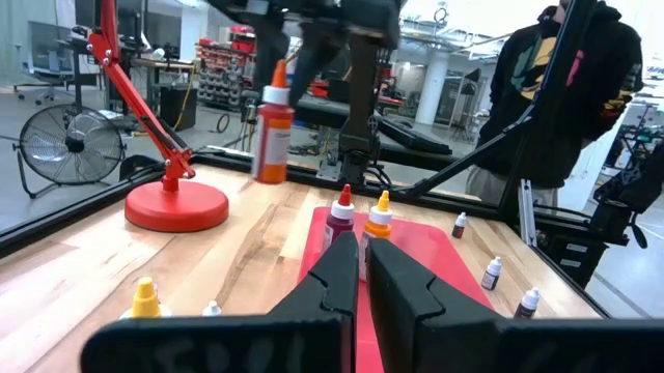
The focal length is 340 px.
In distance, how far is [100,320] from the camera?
30.0cm

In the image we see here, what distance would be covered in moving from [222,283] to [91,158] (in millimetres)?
2383

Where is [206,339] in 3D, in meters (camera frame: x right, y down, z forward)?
(-0.013, 0.015, 0.034)

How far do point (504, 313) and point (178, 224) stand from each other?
0.454 metres

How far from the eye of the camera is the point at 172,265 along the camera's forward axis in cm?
39.1

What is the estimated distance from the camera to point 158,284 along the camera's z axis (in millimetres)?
356

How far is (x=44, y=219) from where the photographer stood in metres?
0.411

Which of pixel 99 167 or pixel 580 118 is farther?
pixel 99 167

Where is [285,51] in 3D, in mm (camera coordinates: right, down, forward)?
(-50, -140, 339)

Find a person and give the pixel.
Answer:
(570, 94)

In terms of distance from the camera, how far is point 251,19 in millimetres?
313

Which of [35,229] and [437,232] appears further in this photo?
[437,232]

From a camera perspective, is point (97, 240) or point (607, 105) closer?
point (97, 240)

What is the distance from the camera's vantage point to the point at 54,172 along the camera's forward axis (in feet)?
7.046

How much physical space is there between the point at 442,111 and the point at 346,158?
446.9 centimetres

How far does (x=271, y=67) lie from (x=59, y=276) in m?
0.306

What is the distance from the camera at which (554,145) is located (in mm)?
1094

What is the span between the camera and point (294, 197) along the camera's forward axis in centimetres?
67.0
